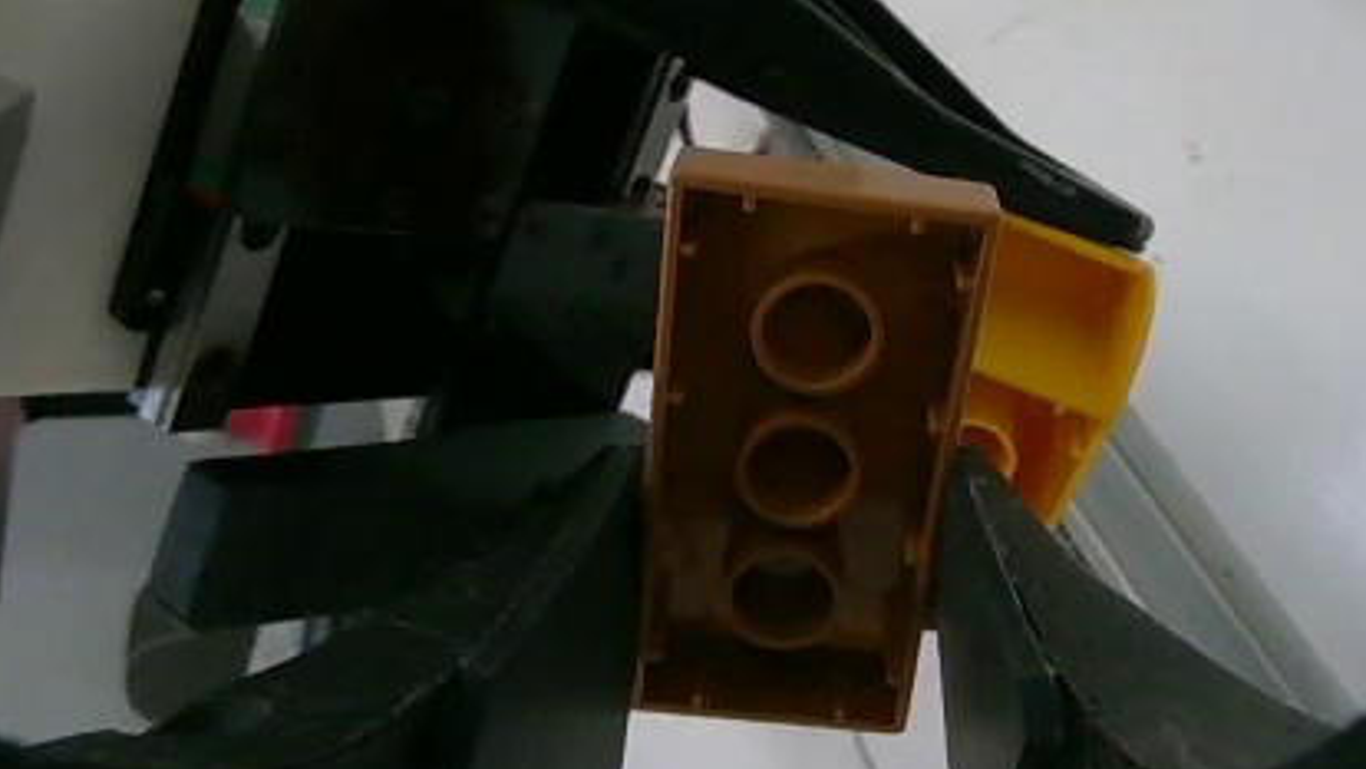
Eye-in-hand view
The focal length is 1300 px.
- The brown brick at (806, 414) — how wide is it in reality in centimeters? Round it. Use a full sentence.
- The width of the brown brick at (806, 414) is 3 centimetres.
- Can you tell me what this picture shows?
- A close-up view of black gripper fingers holding a brown plastic toy brick with its hollow underside facing the camera, with a yellow plastic piece and black machinery behind it.
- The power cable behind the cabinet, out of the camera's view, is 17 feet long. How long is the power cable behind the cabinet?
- The power cable behind the cabinet is 17 feet long.
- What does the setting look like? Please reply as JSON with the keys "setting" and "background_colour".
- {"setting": "indoors, among black robotic equipment", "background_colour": "white and light grey"}
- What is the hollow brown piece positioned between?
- It is between two black gripper fingers.
